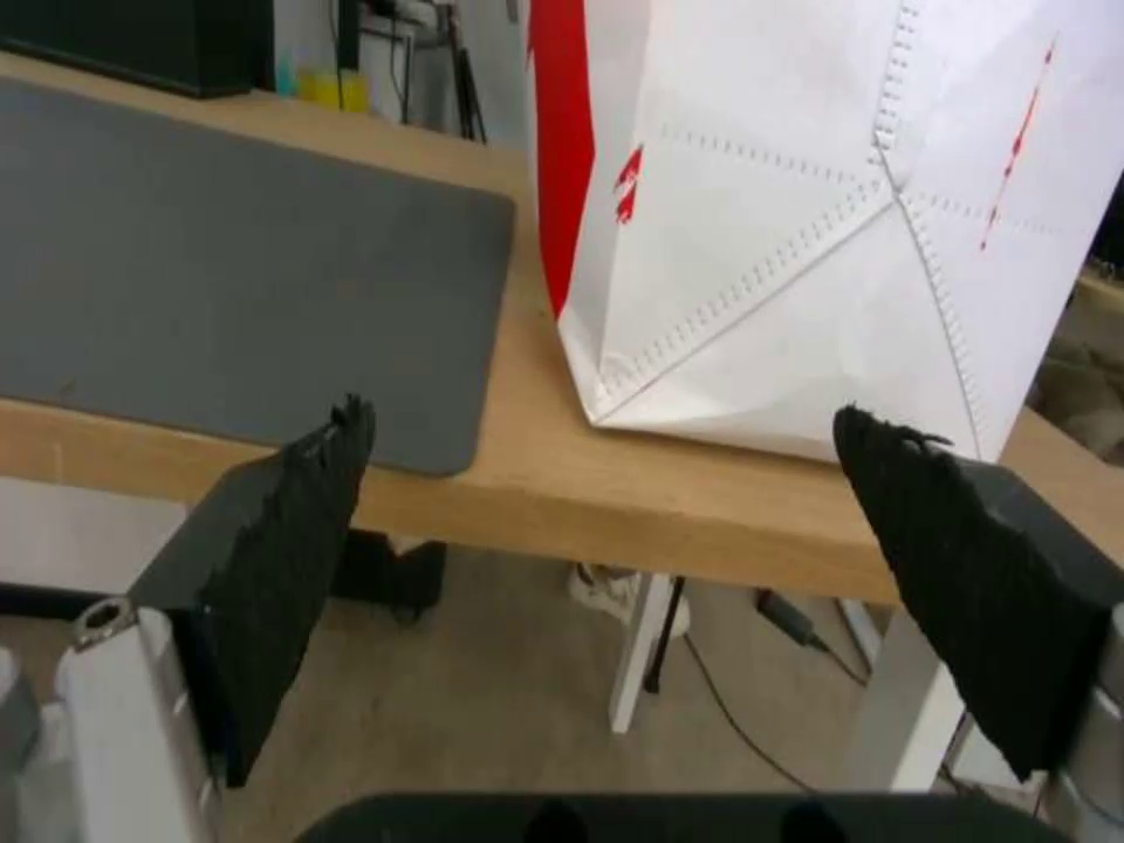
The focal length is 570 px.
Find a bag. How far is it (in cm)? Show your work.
Position in the image: (807, 223)
Opposite edges: (540, 231), (1095, 231)
Apparent size = 1095 - 540 = 555 px
Actual size ~ 22.7 cm
Depth = focal length * actual size / apparent size = 570 * 22.7 / 555 = 23.3 cm
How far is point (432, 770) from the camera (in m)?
0.967
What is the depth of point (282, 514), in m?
0.093
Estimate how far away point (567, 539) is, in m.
0.210
